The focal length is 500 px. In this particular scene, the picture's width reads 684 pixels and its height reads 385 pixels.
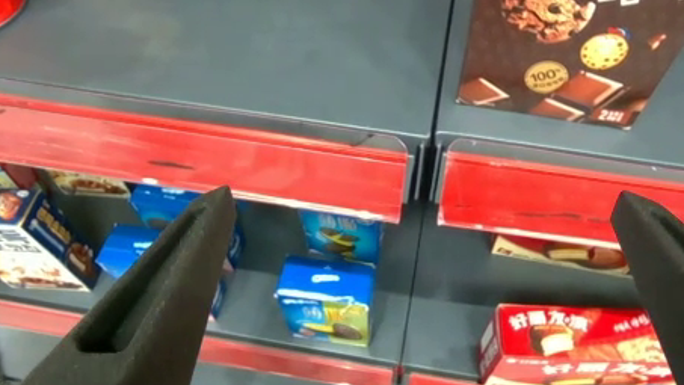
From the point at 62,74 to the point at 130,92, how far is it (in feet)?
0.138

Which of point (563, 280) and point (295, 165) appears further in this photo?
point (563, 280)

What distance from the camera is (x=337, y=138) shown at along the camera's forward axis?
0.840 ft

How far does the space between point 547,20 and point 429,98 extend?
0.244 feet

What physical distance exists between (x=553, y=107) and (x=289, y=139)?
0.437ft

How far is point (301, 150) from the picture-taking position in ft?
0.841

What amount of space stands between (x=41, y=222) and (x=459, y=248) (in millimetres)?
496

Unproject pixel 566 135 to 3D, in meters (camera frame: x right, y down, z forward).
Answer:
(0.113, -0.029, 0.239)

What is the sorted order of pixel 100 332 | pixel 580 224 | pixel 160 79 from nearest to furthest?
pixel 100 332 < pixel 580 224 < pixel 160 79

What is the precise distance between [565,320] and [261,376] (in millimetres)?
554

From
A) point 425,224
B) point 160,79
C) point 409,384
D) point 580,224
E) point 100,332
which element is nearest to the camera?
point 100,332

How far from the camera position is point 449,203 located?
0.821 ft

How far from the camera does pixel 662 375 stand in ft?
1.577

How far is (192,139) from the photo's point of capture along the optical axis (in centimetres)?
26.7

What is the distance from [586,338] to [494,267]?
0.178 metres

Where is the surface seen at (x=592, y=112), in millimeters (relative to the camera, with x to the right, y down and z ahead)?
(124, -40, 234)

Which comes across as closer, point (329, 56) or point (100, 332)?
point (100, 332)

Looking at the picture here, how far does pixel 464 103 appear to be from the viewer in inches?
9.93

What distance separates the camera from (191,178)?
27.9 centimetres

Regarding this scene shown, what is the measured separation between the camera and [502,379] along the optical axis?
0.527 m

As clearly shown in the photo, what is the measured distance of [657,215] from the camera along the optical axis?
0.105 meters

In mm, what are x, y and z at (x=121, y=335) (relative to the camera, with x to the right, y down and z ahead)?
(-36, 24, 84)

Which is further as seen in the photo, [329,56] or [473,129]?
[329,56]
